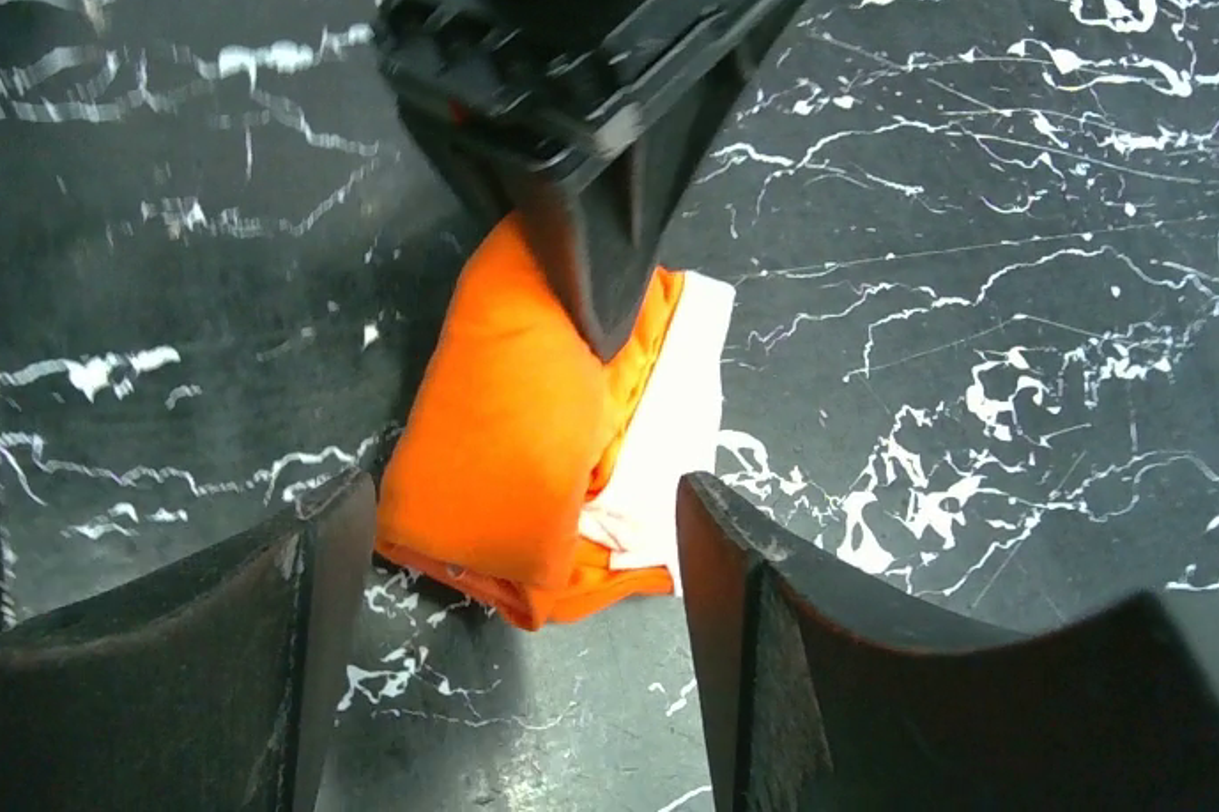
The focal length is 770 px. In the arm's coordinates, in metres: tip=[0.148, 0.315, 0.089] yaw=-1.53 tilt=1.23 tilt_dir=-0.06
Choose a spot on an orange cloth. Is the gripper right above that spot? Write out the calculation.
Orange cloth: at (506, 453)
Spot straight below the gripper: (487, 517)
Error right in the picture ~ 0.004 m
Error up in the picture ~ 0.015 m
Picture right, in the arm's axes = (cos(yaw), sin(yaw)) = (cos(-1.53), sin(-1.53)) = (0.041, -0.999)
Picture up, in the arm's axes = (-sin(yaw), cos(yaw)) = (0.999, 0.041)
Move = error right * picture right + error up * picture up = 0.004 * (0.041, -0.999) + 0.015 * (0.999, 0.041) = (0.015, -0.003) m
Target = tip + move = (0.148, 0.315) + (0.015, -0.003) = (0.163, 0.312) m
Length of the move = sqrt(0.015**2 + (-0.003)**2) = 0.015 m
Lined up (within 0.02 m)? 0.015 < 0.02, so yes
